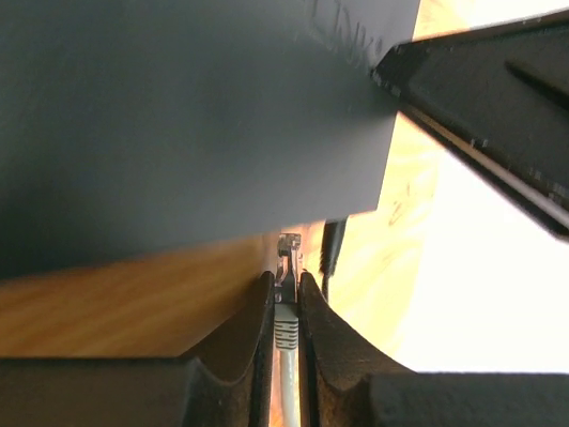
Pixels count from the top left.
Tell me the distance between the camera and the spot at pixel x=158, y=276.
=> Approximately 0.101 m
is the spot at pixel x=551, y=94 closer than 0.17 m to the camera
Yes or no?
=> Yes
Can you estimate how far the spot at pixel x=551, y=94 is from the spot at pixel x=373, y=216?
=> Approximately 0.158 m
